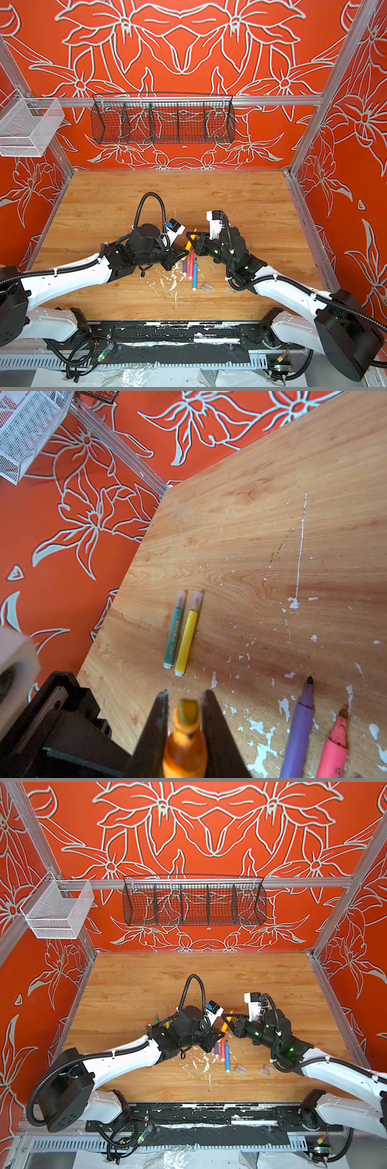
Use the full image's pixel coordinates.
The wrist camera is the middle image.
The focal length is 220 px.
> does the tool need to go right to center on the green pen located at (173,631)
No
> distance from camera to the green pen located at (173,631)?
Roughly 386 millimetres
